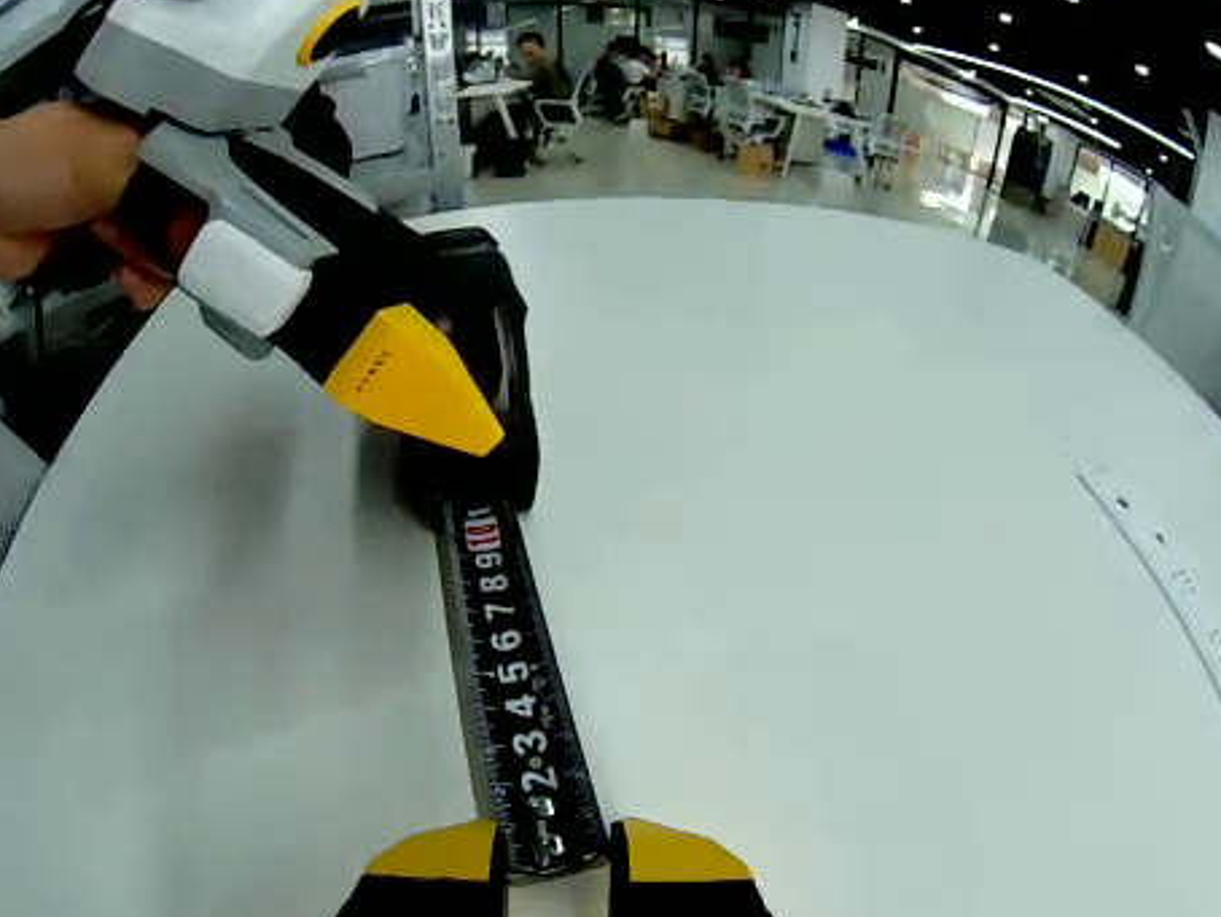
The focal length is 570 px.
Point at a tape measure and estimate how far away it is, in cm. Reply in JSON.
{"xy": [528, 756], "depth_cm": 12.2}
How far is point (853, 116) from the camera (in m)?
3.357
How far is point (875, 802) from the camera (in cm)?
12.9
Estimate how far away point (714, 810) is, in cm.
13.2
